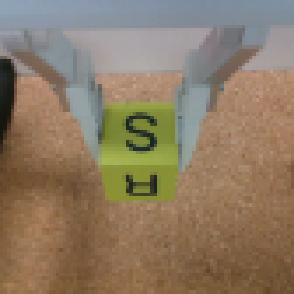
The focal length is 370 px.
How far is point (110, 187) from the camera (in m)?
0.184
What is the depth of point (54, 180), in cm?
37.8
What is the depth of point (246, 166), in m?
0.388
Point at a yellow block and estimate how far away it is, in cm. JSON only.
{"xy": [138, 159], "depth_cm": 16.7}
